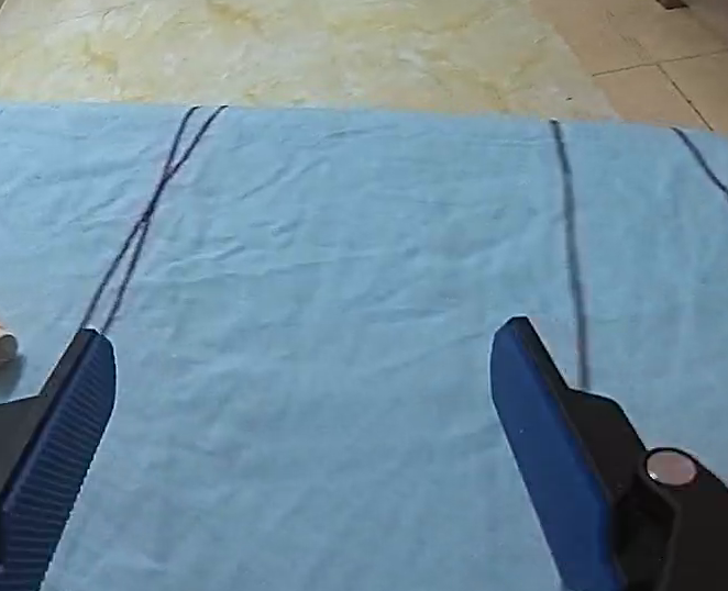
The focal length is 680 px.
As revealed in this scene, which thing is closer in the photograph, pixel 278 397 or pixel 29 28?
pixel 278 397

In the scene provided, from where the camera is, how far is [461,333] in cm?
21.9

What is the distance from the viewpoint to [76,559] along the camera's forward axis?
0.18 metres

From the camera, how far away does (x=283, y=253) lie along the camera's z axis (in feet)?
0.81

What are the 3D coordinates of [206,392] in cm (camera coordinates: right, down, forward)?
(-5.0, 3.3, 21.4)

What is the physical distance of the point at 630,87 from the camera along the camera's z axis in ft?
4.79

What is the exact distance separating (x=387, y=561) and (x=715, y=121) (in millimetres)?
1491

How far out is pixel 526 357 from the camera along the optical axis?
0.357 ft

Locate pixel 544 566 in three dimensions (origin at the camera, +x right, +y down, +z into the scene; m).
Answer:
(0.050, 0.075, 0.170)

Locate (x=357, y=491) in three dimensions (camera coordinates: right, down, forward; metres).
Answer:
(-0.001, 0.057, 0.190)

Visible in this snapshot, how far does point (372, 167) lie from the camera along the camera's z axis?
27.0cm

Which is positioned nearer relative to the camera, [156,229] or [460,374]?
[460,374]

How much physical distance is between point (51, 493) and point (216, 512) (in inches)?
4.29

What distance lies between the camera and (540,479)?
9.8 cm

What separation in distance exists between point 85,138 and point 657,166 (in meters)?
0.26

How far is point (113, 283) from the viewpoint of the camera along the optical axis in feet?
0.81

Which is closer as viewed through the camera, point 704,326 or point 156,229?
point 704,326

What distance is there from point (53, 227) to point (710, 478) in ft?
0.86

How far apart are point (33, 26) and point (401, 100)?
1388 millimetres

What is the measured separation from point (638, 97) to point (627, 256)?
1393 mm

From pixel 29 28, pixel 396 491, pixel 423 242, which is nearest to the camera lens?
pixel 396 491

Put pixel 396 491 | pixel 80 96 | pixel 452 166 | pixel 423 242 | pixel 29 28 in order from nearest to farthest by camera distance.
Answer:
pixel 396 491, pixel 423 242, pixel 452 166, pixel 80 96, pixel 29 28

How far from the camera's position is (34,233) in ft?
0.87
